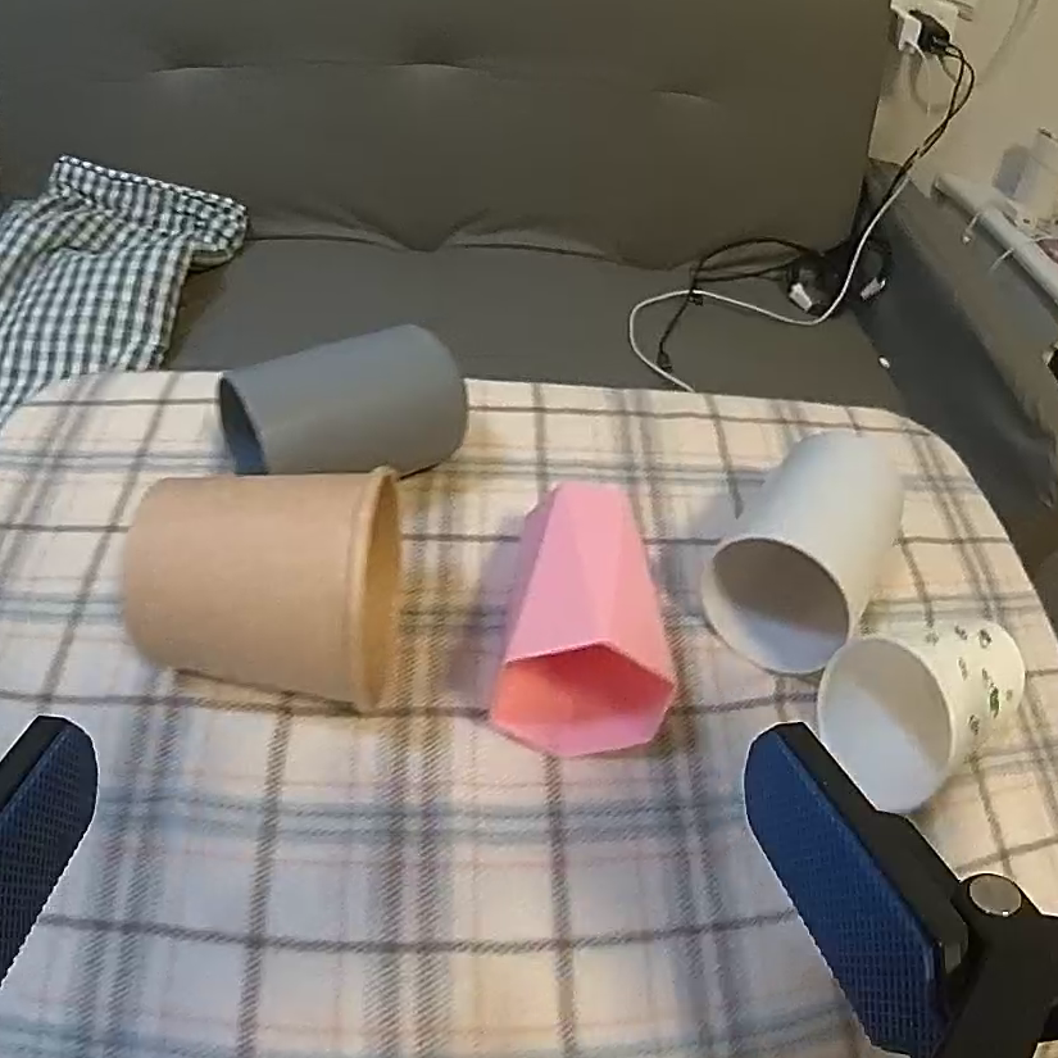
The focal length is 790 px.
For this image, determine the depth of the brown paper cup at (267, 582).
24.8 cm, roughly.

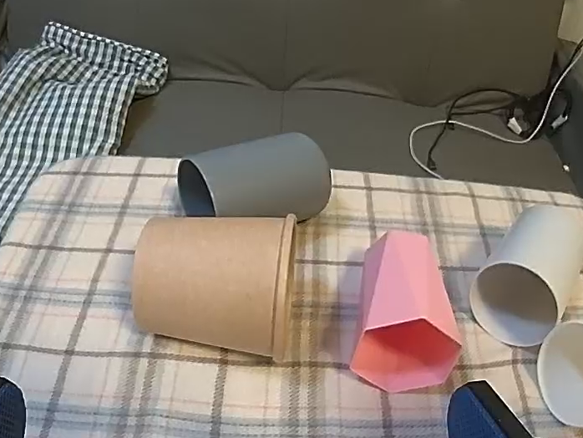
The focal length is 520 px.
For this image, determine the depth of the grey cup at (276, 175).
35.8 cm, roughly.

